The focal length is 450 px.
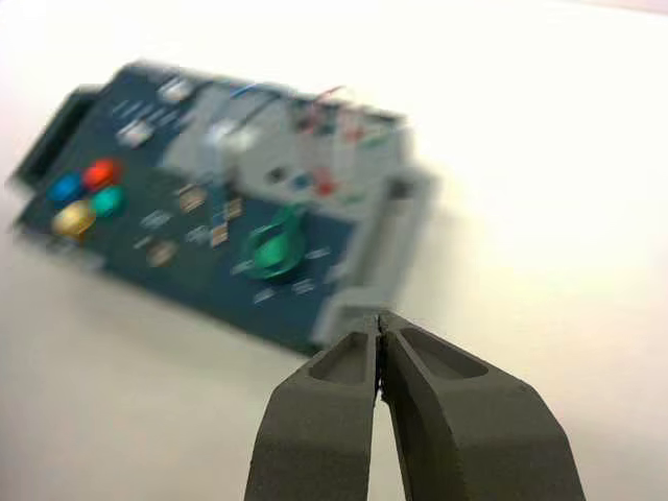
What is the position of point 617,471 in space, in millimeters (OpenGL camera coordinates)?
(217, -170, -329)

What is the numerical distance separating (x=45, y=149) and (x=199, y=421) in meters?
0.309

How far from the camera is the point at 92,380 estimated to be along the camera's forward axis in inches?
17.19

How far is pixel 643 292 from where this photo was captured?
373 millimetres

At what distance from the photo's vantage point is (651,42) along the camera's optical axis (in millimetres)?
461

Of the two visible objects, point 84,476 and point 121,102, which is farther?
point 121,102

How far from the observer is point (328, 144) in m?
0.394

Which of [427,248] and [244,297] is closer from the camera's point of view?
[244,297]

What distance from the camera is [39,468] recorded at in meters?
0.413

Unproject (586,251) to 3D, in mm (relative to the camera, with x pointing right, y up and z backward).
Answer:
(230, 0, -395)

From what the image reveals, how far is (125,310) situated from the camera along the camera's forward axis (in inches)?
18.05

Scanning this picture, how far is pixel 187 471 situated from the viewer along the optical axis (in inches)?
15.39

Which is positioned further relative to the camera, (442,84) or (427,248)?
(442,84)

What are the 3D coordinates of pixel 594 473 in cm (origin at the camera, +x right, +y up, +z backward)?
(20.0, -17.2, -33.1)

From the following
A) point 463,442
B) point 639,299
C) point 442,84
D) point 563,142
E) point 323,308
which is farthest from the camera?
point 442,84

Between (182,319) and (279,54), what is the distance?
340mm

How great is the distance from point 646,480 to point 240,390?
1.101ft

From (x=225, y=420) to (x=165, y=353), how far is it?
9.1 centimetres

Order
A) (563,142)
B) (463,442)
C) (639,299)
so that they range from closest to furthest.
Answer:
(463,442), (639,299), (563,142)

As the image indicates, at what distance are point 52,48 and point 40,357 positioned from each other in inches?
17.61

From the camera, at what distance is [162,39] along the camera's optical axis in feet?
1.979

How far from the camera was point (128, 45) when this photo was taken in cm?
61.2

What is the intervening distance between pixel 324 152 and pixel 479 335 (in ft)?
0.691
